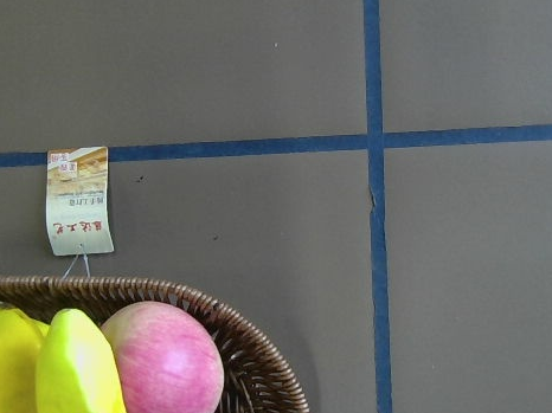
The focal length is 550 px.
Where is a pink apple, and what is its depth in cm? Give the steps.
Position in the image: (169, 367)
Edges: (121, 384), (219, 356)
Size in pixels = √((219 − 121)² + (384 − 356)²) = 102 px
Physical size ≈ 5.6 cm
Distance from the camera = focal length × physical size ÷ size in pixels = 550 × 5.6 ÷ 102 = 30.2 cm
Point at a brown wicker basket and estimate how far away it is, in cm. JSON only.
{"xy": [262, 406], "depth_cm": 36.0}
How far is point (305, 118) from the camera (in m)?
0.36
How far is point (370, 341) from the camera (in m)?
0.37
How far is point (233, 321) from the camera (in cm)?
32.5
